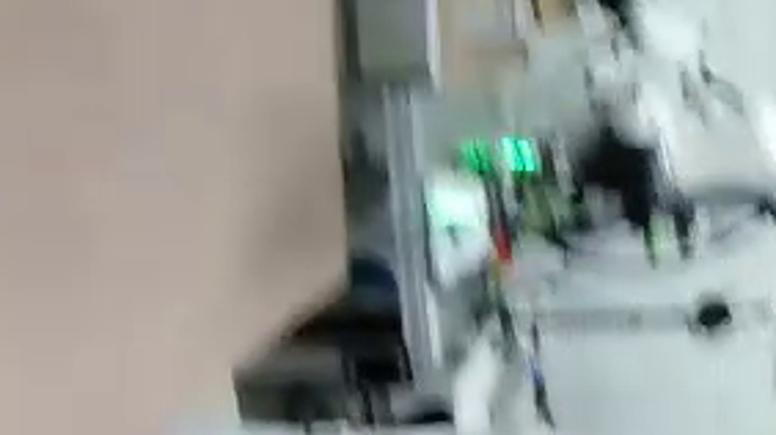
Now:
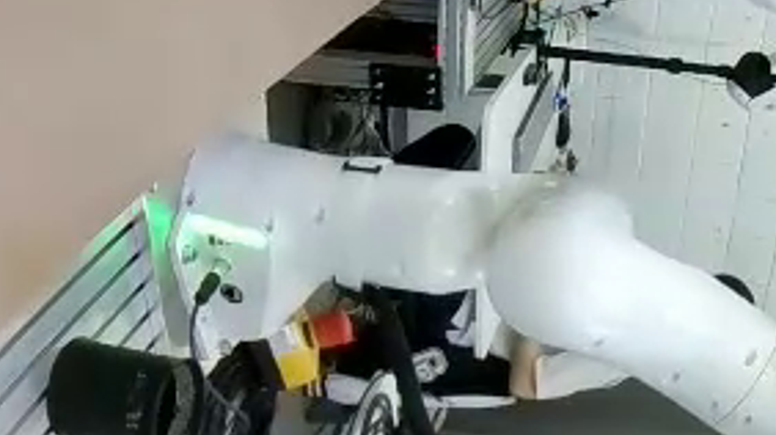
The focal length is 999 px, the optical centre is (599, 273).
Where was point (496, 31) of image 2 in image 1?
[458, 305]
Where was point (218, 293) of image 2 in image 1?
out of view
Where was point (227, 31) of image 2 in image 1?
[181, 323]
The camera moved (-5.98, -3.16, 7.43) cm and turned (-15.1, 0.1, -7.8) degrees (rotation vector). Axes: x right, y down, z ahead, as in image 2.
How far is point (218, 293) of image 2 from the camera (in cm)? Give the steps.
In image 1: out of view, so can't triangulate
Depth ≈ 85.4 cm
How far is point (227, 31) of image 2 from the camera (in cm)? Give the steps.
In image 1: (181, 323)
Lens distortion: too large to triangulate
Depth ≈ 59.5 cm
